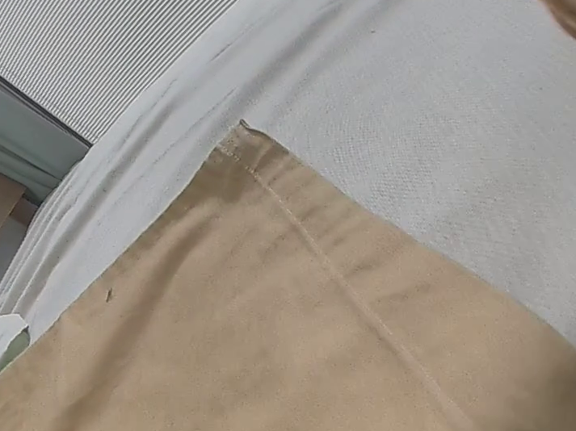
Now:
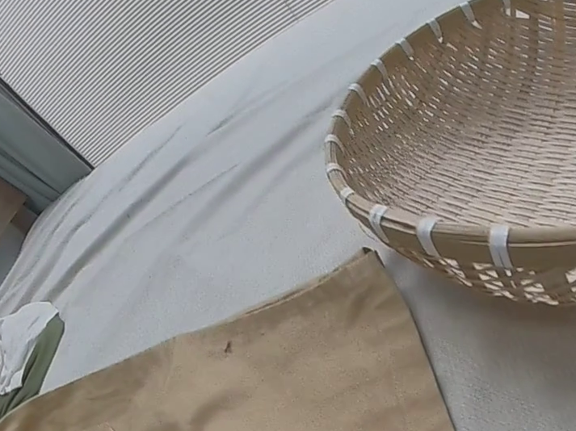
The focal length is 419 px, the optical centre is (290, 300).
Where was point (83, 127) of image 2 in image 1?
[85, 109]
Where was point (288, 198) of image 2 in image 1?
[316, 109]
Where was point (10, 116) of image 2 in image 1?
out of view
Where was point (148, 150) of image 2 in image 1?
[141, 112]
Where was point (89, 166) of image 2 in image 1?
[88, 145]
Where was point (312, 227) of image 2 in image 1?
[374, 146]
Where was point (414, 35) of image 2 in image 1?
out of view
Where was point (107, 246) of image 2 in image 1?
[81, 233]
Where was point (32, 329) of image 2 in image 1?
out of view
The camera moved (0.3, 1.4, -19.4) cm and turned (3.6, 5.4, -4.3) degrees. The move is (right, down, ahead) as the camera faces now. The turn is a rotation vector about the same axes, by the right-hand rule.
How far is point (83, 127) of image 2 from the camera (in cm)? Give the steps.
Same point in image 1: (85, 109)
Lens distortion: too large to triangulate
Estimated depth ≈ 126.7 cm
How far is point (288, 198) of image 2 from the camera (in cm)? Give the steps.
Same point in image 1: (316, 109)
Lens distortion: too large to triangulate
Estimated depth ≈ 41.2 cm
